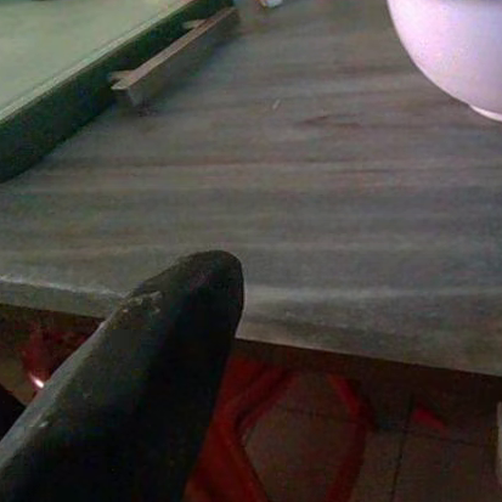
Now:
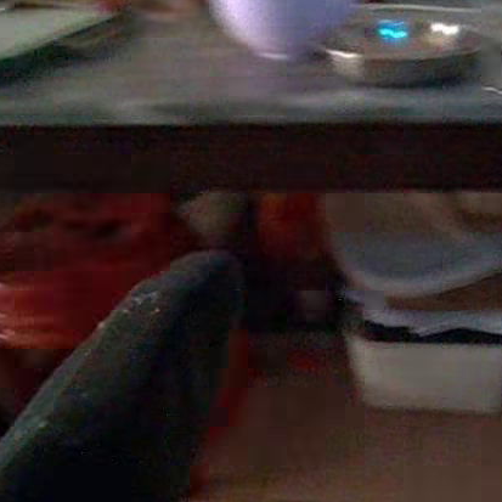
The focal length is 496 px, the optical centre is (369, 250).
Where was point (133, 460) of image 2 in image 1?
on the gripper
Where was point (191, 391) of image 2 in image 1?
on the gripper
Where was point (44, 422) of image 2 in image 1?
on the gripper
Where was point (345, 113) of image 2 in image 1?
out of view
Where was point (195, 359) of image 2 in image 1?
on the gripper
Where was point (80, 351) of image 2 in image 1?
on the gripper
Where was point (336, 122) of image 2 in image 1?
out of view
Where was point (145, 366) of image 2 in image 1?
on the gripper
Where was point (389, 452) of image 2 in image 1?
out of view
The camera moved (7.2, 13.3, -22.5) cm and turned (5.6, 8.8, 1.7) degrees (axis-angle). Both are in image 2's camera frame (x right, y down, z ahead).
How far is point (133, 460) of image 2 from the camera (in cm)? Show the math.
Match in image 1: it moves with the camera, so can't triangulate
Depth ≈ 6.1 cm
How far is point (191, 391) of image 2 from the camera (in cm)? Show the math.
Match in image 1: it moves with the camera, so can't triangulate
Depth ≈ 7.5 cm
